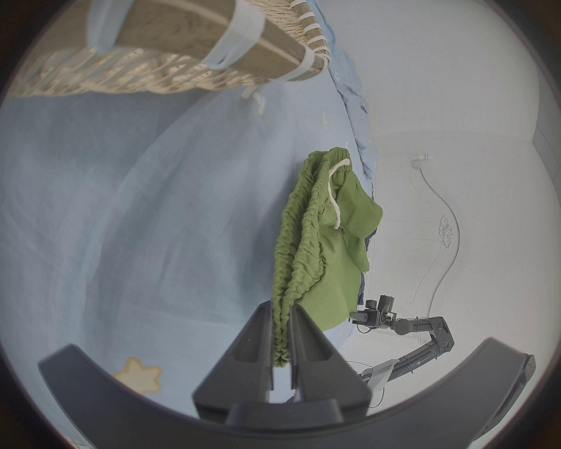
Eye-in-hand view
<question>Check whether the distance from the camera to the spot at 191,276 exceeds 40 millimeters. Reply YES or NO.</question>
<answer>YES.</answer>
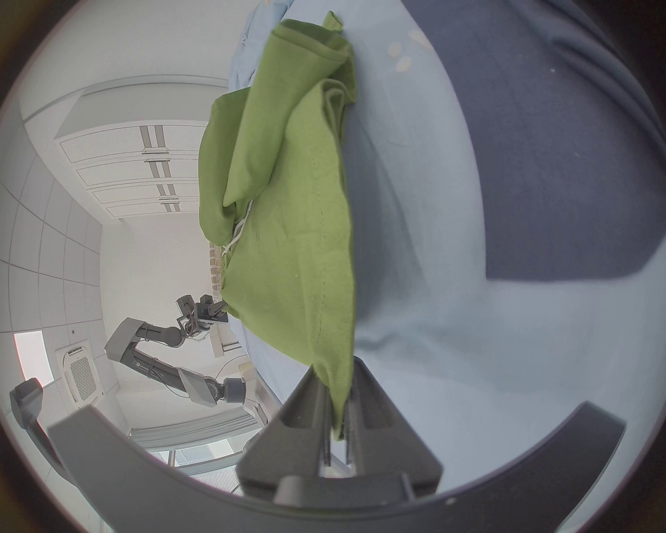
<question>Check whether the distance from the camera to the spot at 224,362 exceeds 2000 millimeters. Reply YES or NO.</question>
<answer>YES.</answer>
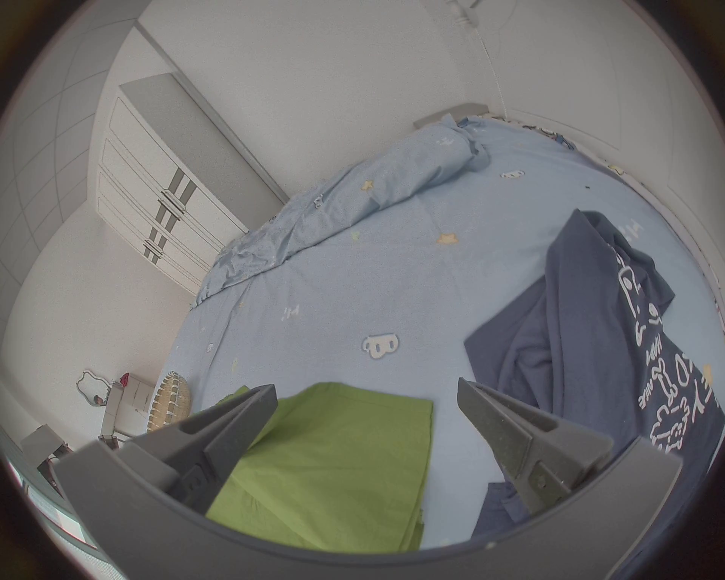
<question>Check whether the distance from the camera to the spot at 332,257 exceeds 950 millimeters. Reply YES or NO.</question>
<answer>NO.</answer>
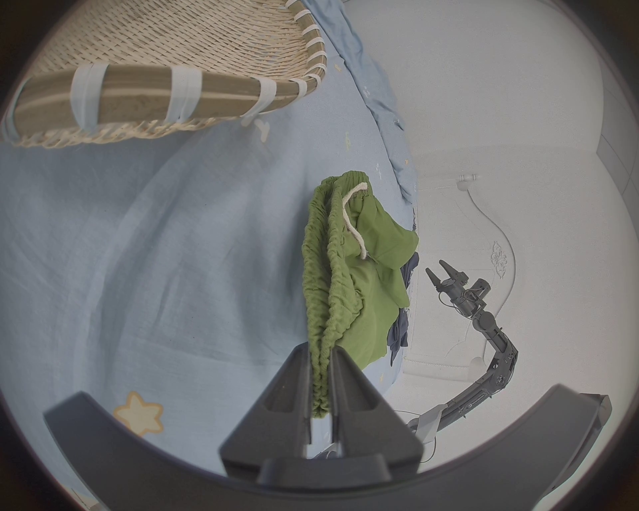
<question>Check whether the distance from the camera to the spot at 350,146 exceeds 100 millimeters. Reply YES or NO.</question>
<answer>YES.</answer>
